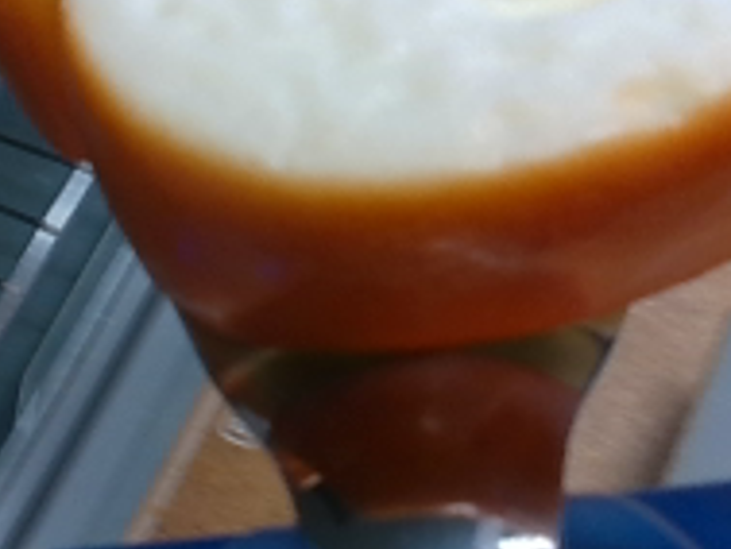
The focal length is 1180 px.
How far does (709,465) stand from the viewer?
32.4 cm

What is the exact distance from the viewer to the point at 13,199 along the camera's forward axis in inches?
11.58

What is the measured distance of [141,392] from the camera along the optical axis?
0.344m

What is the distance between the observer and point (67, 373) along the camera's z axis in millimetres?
320

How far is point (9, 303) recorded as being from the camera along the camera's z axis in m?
0.291

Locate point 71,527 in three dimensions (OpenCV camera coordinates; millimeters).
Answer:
(-85, 73, 337)

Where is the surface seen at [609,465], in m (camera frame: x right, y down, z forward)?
(0.079, 0.062, 0.387)

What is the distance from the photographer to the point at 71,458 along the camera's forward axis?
1.083ft

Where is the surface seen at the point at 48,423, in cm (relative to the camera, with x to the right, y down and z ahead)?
(-8.7, 4.1, 31.9)

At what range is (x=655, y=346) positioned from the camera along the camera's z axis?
40.1cm

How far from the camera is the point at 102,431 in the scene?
33.6 centimetres

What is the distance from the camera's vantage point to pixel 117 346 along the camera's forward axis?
0.332 meters

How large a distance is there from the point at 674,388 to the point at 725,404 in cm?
6.5
